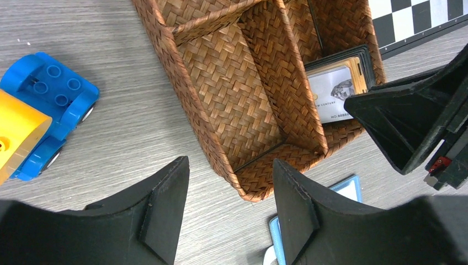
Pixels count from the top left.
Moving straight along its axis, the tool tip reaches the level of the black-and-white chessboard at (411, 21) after 22cm.
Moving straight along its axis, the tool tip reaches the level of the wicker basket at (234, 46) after 16cm.
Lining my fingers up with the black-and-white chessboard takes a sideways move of 23cm right.
